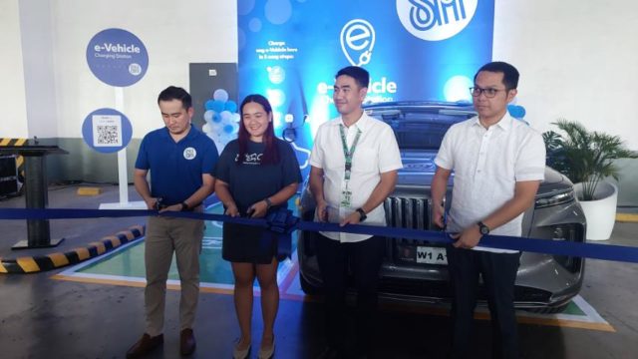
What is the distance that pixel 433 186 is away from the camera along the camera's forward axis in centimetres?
232

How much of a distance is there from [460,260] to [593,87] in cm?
669

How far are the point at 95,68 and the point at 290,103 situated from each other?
10.9 ft

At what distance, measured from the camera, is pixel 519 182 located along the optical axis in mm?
1993

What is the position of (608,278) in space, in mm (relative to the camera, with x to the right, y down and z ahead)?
(2573, 881, 3963)

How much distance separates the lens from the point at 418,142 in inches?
148

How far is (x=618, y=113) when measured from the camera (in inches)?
287

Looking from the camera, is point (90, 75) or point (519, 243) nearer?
point (519, 243)

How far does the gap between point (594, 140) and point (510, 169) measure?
469 centimetres

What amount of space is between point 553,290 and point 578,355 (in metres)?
0.60

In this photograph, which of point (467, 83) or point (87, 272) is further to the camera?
point (467, 83)

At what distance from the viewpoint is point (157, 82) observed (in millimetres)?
9109

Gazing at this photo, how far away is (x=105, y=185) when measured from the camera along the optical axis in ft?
30.7

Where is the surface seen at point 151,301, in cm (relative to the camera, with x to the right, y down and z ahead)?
(-99, 72, 263)

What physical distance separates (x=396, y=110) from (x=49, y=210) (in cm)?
281

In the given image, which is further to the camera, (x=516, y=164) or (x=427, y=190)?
(x=427, y=190)

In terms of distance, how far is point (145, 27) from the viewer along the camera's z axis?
8.98 metres

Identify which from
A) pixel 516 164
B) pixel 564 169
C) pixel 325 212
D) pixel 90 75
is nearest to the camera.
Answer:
pixel 516 164

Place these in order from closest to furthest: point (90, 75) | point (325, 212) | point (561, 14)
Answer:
point (325, 212), point (561, 14), point (90, 75)

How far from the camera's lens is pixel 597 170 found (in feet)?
18.2

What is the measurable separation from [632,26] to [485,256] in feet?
23.2

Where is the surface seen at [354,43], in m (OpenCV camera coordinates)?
(0.64, -2.45, 8.03)

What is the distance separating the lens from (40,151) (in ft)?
14.9
